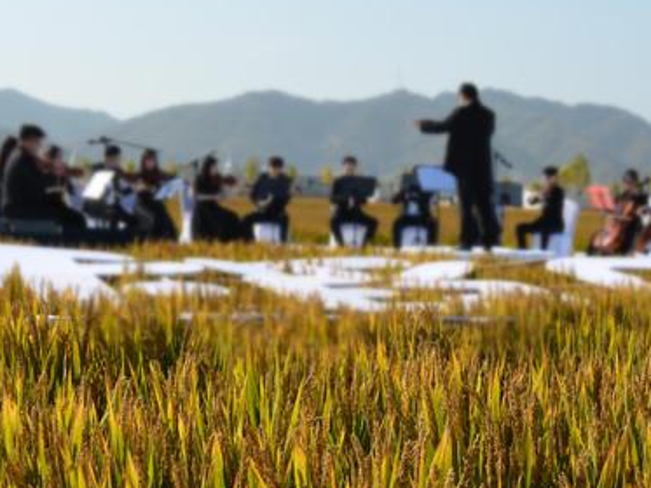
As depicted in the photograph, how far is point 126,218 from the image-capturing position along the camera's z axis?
1339 centimetres

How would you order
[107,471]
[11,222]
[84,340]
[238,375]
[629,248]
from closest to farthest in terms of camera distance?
[107,471] < [238,375] < [84,340] < [11,222] < [629,248]

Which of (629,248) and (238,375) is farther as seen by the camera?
(629,248)

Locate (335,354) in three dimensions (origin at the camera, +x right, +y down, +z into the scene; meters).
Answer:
(0.03, 0.27, 2.90)

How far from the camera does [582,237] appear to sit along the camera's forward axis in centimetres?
2490

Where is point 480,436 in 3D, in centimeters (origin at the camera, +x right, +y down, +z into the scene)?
(23, 29, 174)

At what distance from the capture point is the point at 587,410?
205 cm

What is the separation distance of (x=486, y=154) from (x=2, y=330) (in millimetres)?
10025

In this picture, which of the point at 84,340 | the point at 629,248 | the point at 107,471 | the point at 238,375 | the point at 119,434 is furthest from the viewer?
the point at 629,248

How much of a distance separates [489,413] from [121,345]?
4.39ft

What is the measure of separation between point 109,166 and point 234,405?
469 inches

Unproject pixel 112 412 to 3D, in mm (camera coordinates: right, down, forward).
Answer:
(-317, 251, 1763)

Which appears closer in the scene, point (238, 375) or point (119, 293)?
point (238, 375)

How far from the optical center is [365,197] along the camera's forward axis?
1448cm

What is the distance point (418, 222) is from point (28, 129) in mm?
5640

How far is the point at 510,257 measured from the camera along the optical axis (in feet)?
34.1

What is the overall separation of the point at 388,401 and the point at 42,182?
9697mm

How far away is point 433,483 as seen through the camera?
4.64 feet

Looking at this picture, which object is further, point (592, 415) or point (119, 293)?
point (119, 293)

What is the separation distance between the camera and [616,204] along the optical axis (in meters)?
13.0

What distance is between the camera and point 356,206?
49.3ft

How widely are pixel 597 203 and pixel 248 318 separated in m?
9.02

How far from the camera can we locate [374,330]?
3633 mm
